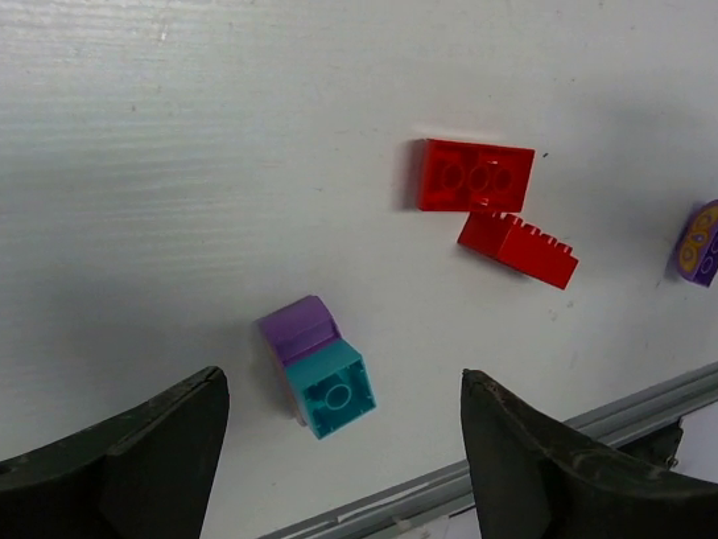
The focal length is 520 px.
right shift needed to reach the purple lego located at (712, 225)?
Yep
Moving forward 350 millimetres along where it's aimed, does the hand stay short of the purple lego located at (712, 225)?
Nope
